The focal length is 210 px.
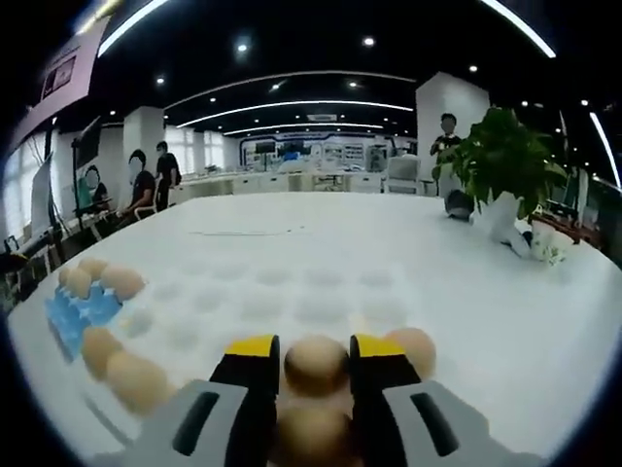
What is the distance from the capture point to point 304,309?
20.6 centimetres

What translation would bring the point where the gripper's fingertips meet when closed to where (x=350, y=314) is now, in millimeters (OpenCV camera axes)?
(25, 19, 69)

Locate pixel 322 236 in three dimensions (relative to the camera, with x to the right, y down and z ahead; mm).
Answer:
(15, -8, 402)

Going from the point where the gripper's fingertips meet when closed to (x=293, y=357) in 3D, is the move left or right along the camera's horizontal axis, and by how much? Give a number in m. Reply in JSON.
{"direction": "left", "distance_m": 0.022}

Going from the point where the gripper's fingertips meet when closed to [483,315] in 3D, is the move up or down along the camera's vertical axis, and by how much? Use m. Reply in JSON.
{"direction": "down", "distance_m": 0.030}

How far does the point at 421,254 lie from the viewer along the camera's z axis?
0.32 m

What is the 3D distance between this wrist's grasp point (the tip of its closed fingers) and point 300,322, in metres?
0.07

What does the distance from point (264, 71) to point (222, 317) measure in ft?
14.06

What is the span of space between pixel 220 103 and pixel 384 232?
548.6 centimetres

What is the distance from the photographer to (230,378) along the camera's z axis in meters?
0.06

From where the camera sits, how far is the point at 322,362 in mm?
89

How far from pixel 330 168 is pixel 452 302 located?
314.2cm

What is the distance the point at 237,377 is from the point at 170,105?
17.819 feet

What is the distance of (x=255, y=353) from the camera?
3.27 inches

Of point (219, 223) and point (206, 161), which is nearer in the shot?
point (219, 223)

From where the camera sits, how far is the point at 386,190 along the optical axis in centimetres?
254.8

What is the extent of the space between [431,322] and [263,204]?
64.5cm

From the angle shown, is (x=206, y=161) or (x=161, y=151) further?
(x=206, y=161)

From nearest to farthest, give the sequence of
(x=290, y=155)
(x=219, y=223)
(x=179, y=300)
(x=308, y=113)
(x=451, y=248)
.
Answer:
1. (x=179, y=300)
2. (x=451, y=248)
3. (x=219, y=223)
4. (x=290, y=155)
5. (x=308, y=113)

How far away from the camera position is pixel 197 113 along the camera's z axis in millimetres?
4105

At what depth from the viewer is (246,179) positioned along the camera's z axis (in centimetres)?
255.6

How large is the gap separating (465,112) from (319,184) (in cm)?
267.6

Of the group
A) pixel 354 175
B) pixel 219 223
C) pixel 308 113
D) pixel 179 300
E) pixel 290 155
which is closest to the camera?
pixel 179 300

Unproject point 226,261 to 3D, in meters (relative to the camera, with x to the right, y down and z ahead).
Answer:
(-0.141, 0.032, 0.309)

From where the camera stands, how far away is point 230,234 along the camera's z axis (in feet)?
1.39

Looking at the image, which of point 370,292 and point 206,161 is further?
point 206,161

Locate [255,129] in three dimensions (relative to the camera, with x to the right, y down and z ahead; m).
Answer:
(-1.722, -3.231, 5.160)
